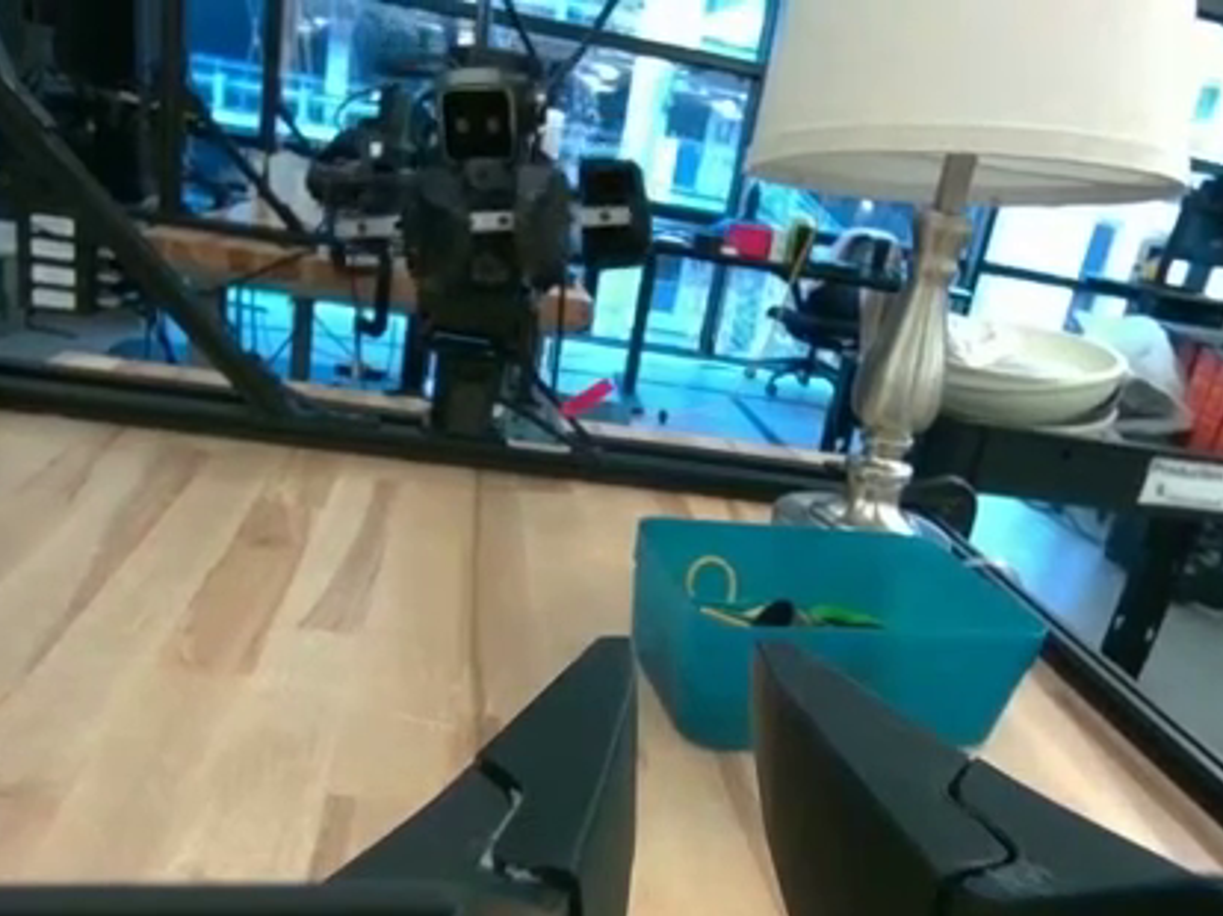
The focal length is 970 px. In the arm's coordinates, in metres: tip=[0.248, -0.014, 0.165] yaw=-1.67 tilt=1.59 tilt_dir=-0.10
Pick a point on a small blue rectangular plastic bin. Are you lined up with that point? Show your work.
Small blue rectangular plastic bin: at (940, 663)
Spot straight below the gripper: below the picture
Error right in the picture ≈ 0.156 m
Error up in the picture ≈ 0.299 m
Picture right, in the arm's axes = (cos(yaw), sin(yaw)) = (cos(-1.67), sin(-1.67)) = (-0.099, -0.995)
Picture up, in the arm's axes = (-sin(yaw), cos(yaw)) = (0.995, -0.099)
Move = error right × picture right + error up × picture up = 0.156 × (-0.099, -0.995) + 0.299 × (0.995, -0.099) = (0.282, -0.185) m
New position = tip + move = (0.248, -0.014) + (0.282, -0.185) = (0.530, -0.199) m
Length of the move = √(0.282² + (-0.185)²) = 0.337 m
Lined up (within 0.02 m)? 0.337 ≥ 0.02, so no
